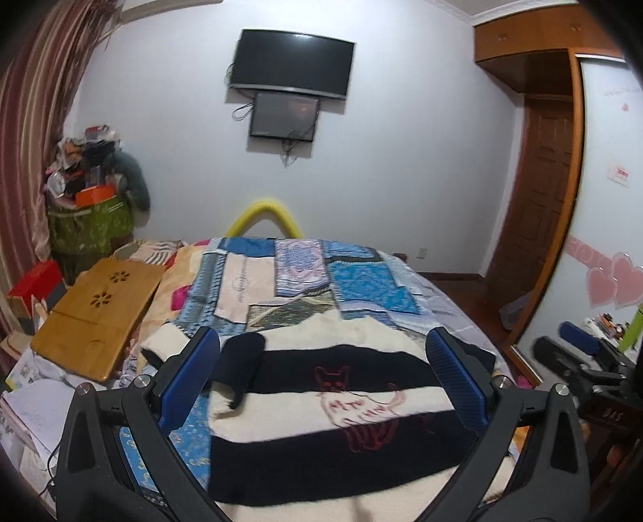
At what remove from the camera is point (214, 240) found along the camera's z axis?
865mm

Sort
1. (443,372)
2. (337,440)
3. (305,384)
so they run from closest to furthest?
(443,372) < (337,440) < (305,384)

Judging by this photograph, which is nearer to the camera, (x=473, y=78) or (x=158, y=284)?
(x=158, y=284)

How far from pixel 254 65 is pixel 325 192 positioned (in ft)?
3.213

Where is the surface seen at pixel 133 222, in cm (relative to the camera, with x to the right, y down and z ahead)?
(-136.6, -26.8, 139.5)

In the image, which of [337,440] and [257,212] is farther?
[257,212]

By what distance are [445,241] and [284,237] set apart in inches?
54.93

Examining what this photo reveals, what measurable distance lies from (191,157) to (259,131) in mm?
488

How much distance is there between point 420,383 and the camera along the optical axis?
14.86 inches

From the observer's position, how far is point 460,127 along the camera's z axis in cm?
156.0

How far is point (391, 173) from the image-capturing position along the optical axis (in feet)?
5.405

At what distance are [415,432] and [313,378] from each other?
0.188 meters

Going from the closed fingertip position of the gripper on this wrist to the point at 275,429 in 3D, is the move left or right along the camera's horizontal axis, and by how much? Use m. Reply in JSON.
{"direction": "left", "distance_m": 0.059}

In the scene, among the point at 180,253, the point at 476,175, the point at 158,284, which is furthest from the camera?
the point at 476,175

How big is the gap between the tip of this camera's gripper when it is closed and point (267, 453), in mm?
219

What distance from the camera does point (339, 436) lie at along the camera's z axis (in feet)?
0.747

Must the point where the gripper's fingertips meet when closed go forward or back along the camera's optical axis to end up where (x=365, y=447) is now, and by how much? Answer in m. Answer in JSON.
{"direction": "forward", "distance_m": 0.081}

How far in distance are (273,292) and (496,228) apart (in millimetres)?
2341

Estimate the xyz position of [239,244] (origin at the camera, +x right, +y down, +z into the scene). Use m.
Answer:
(-0.310, -0.054, 0.891)

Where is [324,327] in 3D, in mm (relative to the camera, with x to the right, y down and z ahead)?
(5, 133, 466)

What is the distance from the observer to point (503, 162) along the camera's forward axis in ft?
5.776

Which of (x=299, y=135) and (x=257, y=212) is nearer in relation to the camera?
(x=299, y=135)

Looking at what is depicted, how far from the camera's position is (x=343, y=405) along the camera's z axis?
30.9cm

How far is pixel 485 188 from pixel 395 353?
2120 mm

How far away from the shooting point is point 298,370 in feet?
1.238

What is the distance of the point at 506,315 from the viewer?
152.1cm

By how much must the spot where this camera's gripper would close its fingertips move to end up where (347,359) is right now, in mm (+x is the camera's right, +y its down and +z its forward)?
(44, 140, 273)
